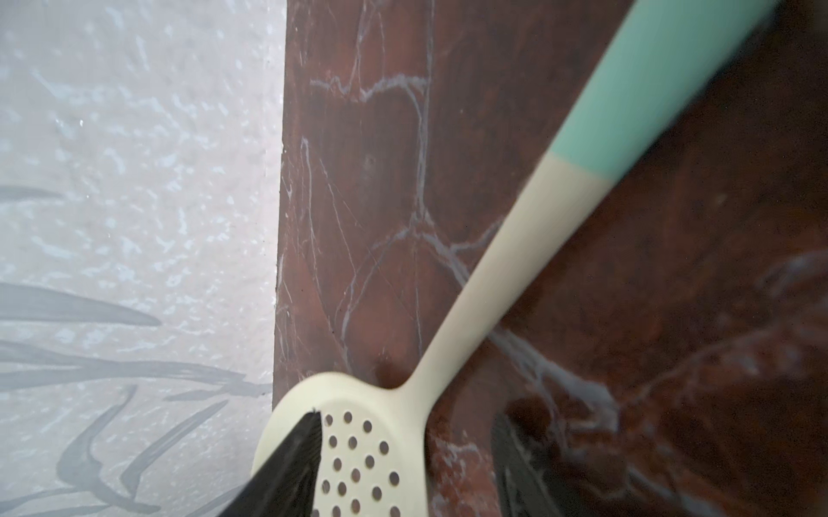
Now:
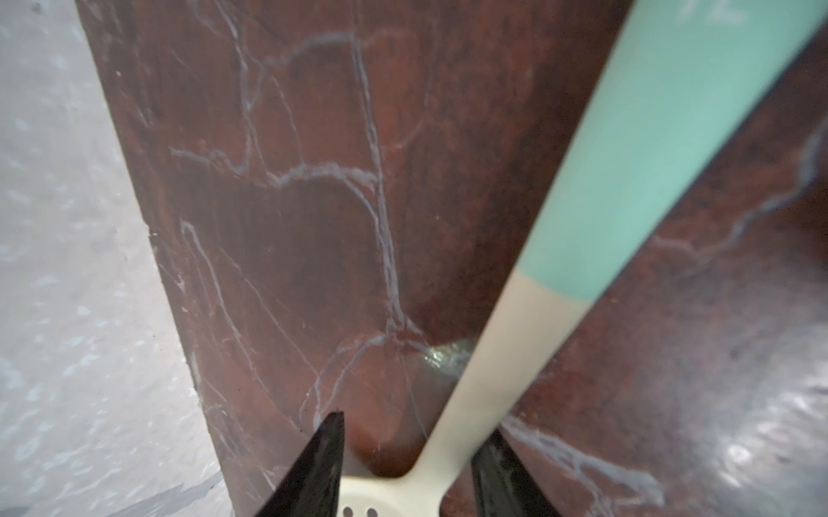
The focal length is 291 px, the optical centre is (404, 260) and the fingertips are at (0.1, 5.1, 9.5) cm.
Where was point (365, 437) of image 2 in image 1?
[374, 339]
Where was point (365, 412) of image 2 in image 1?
[380, 312]
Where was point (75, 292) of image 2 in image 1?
[229, 185]
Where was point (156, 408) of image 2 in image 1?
[248, 299]
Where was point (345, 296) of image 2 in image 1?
[387, 193]
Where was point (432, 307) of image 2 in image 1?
[445, 197]
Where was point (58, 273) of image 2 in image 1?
[225, 167]
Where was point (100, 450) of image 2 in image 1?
[208, 309]
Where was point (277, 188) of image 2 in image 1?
[363, 101]
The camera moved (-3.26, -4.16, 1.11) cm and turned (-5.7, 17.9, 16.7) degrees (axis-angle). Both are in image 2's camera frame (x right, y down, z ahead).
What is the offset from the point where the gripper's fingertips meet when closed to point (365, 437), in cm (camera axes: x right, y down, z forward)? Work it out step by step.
Same point in image 1: (374, 339)
Lens distortion: small
With the camera's turn undone = (374, 339) rotated by (5.7, -17.9, -16.7) degrees = (301, 332)
Disparity in y = 332 - 437 = -105 px
Pixels from centre = 332 - 260 = 72 px
Depth = (focal length × move down - pixels from centre × move ahead) / disparity = (291 × (-4.16) - 72 × 1.11) / (-105) = (-1210.56 - 79.92) / (-105) = -1290.48 / (-105) = 12.3 cm
Right of the camera ≈ -1.7 cm
Down from the camera ≈ 7.0 cm
From the fingertips = (right, down, depth) - fingertips = (-1.7, 7.0, 12.3) - (0.1, 5.1, 9.5) = (-1.8, 1.9, 2.8) cm
Would the fingertips close on that exact spot? no
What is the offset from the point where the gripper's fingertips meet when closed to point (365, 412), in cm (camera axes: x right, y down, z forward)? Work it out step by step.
Same point in image 1: (380, 312)
Lens distortion: small
With the camera's turn undone = (380, 312) rotated by (5.7, -17.9, -16.7) degrees = (298, 304)
Disparity in y = 304 - 412 = -108 px
Pixels from centre = 304 - 260 = 44 px
Depth = (focal length × move down - pixels from centre × move ahead) / disparity = (291 × (-4.16) - 44 × 1.11) / (-108) = (-1210.56 - 48.84) / (-108) = -1259.4 / (-108) = 11.7 cm
Right of the camera ≈ -1.6 cm
Down from the camera ≈ 5.7 cm
From the fingertips = (right, down, depth) - fingertips = (-1.6, 5.7, 11.7) - (0.1, 5.1, 9.5) = (-1.7, 0.6, 2.2) cm
Would the fingertips close on that exact spot? no
